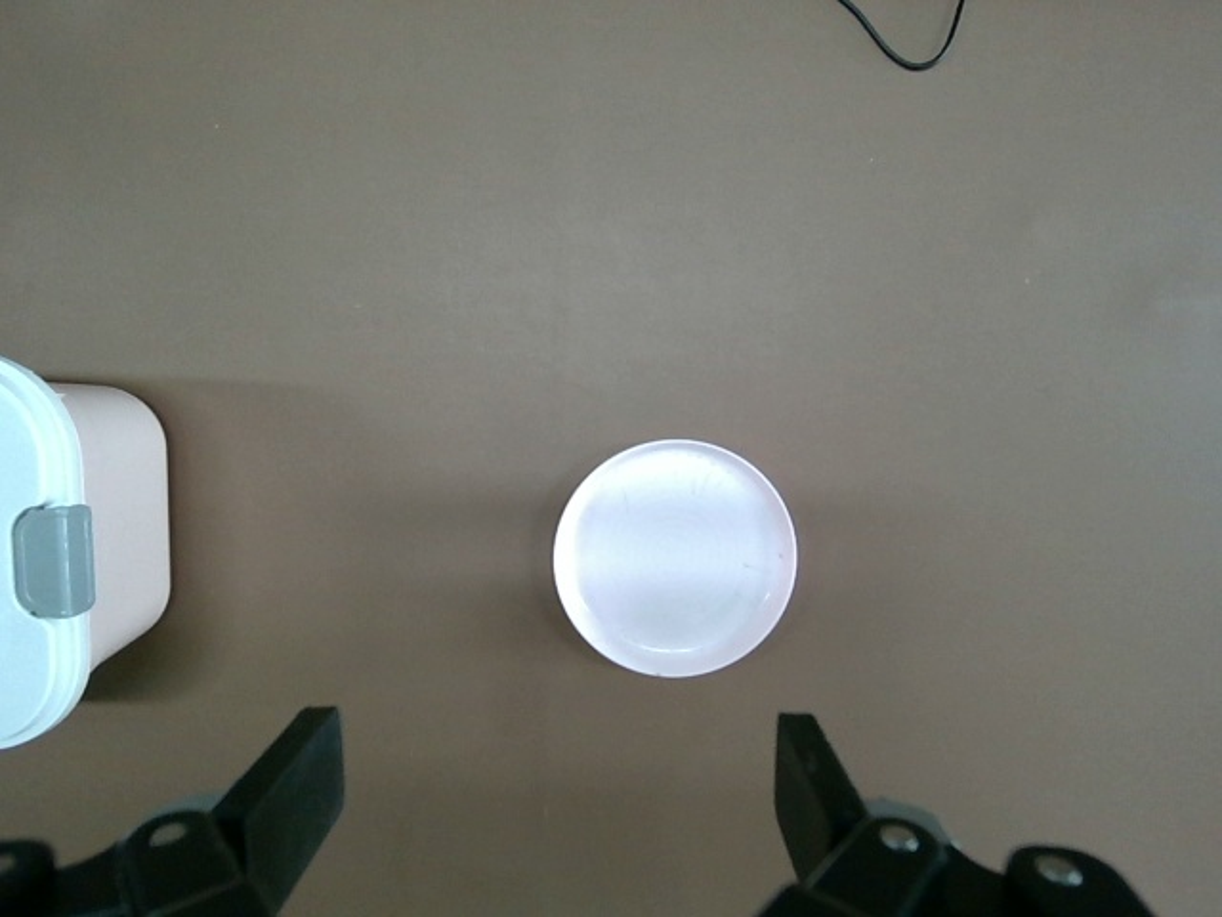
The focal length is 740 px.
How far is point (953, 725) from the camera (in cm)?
59.6
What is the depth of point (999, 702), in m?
0.594
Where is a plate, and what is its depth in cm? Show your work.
Pixel: (676, 545)
Edges: (554, 558), (797, 558)
Apparent size = 797 - 554 = 243 px
True size ≈ 18.5 cm
Distance = focal length × true size / apparent size = 740 × 18.5 / 243 = 56.3 cm
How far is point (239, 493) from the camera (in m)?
0.575
